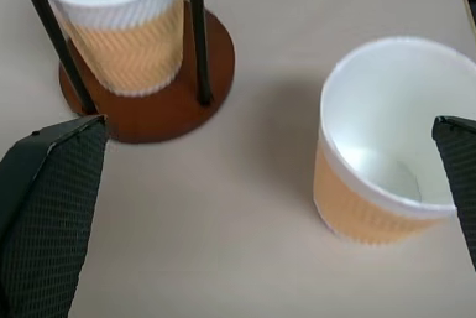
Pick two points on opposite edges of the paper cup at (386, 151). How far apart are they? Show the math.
Physical size ≈ 9.6 cm
Opposite edges: (331, 228), (457, 52)
Size in the image = √((457 − 331)² + (228 − 52)²) = 216 px
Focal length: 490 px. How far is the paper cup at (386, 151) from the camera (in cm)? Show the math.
Depth = focal length × physical size ÷ size in the image = 490 × 9.6 ÷ 216 = 21.8 cm
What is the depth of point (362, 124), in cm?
23.9
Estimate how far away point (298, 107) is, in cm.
27.9
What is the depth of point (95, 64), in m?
0.250
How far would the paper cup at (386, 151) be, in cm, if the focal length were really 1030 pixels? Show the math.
Depth = focal length × physical size ÷ size in the image = 1030 × 9.6 ÷ 216 = 45.8 cm
